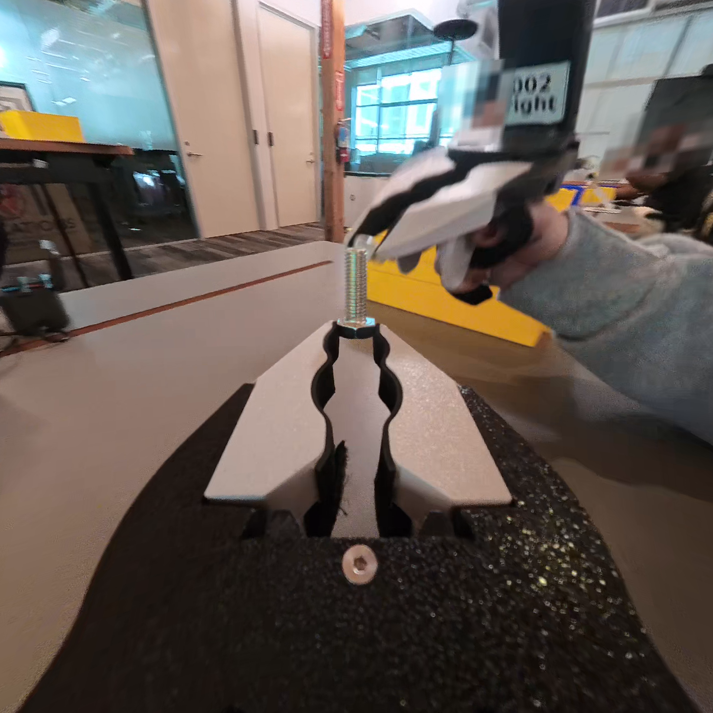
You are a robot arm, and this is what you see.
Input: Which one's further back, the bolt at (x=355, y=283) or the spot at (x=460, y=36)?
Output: The spot at (x=460, y=36)
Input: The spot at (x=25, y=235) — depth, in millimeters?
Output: 2698 mm
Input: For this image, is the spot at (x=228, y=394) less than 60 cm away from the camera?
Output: Yes
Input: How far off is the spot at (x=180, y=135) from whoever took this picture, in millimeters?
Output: 3218 mm
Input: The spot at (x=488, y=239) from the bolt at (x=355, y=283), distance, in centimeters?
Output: 10.5 cm
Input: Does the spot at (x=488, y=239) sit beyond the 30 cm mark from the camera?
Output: No
